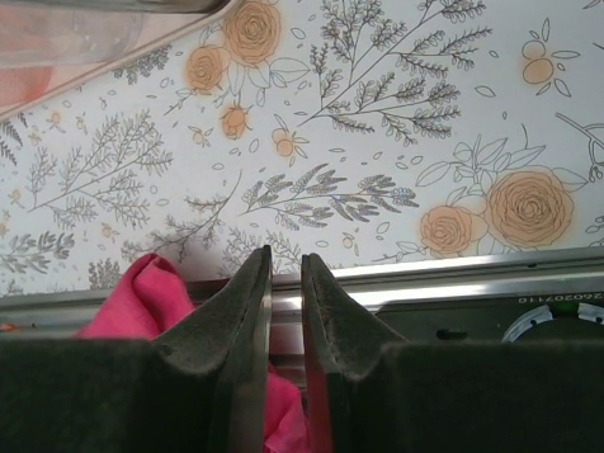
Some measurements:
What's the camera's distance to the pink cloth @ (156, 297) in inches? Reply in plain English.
I'd estimate 12.4 inches.

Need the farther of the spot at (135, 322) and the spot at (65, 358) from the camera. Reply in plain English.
The farther one is the spot at (135, 322).

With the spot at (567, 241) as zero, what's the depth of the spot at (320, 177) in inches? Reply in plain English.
The spot at (320, 177) sits 1.9 inches further back.

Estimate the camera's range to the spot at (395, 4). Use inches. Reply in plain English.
9.8 inches from the camera.

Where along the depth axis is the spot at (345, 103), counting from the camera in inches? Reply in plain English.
Close to 10.7 inches.

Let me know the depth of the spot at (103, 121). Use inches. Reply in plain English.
14.0 inches or so.

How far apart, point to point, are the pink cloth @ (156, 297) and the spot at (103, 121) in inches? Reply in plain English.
approx 5.4 inches

